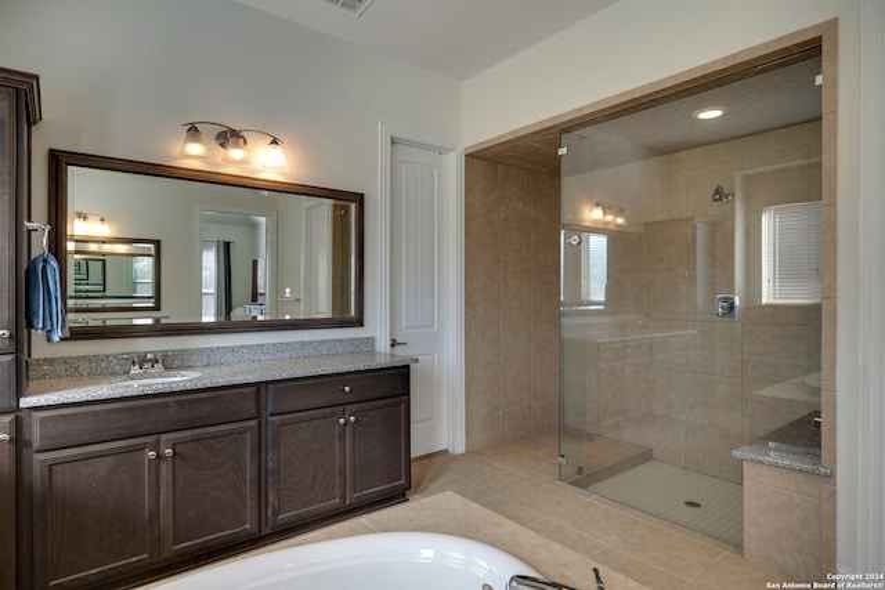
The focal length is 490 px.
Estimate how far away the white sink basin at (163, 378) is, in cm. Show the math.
Edges: (125, 381), (200, 375)
True size: about 34.5 cm
Size in the image = sqrt((200 - 125)^2 + (381 - 375)^2) = 75 px
Distance = focal length * true size / size in the image = 490 * 34.5 / 75 = 225.4 cm
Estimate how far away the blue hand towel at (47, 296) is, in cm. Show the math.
Edges: (38, 253), (50, 342)
True size: about 34.8 cm
Size in the image = sqrt((50 - 38)^2 + (342 - 253)^2) = 90 px
Distance = focal length * true size / size in the image = 490 * 34.8 / 90 = 189.5 cm
